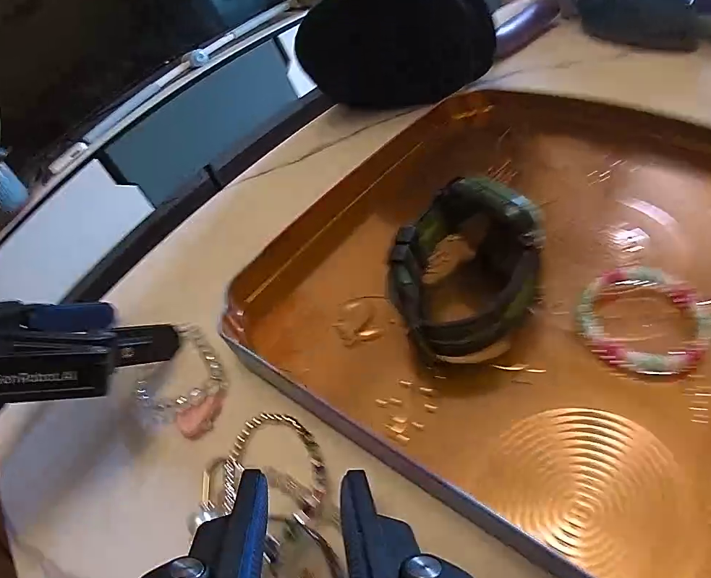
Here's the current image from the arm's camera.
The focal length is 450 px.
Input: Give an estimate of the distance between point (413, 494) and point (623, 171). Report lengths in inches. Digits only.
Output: 8
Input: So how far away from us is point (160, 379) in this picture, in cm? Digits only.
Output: 21
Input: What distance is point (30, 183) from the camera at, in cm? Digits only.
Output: 92
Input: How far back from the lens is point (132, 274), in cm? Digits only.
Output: 31
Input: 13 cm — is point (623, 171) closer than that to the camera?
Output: No.
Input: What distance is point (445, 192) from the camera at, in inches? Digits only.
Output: 7
